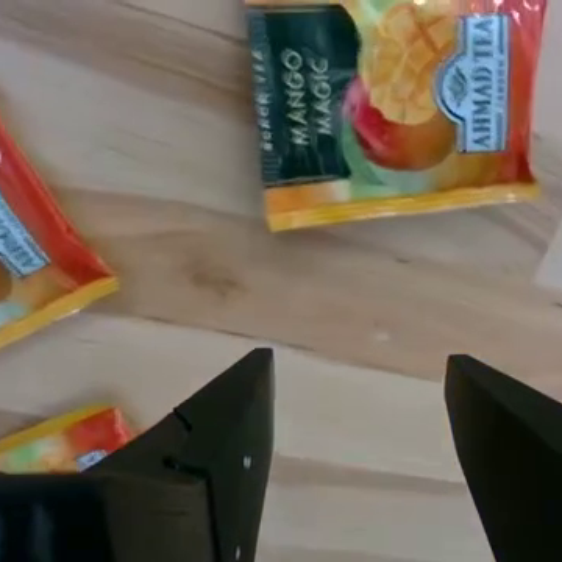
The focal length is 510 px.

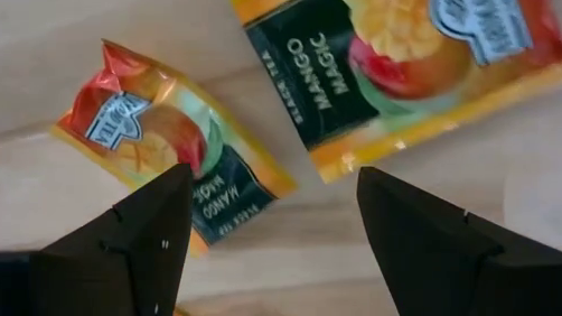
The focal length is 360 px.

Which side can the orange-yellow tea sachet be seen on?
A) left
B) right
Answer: A)
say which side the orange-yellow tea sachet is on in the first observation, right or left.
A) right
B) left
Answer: A)
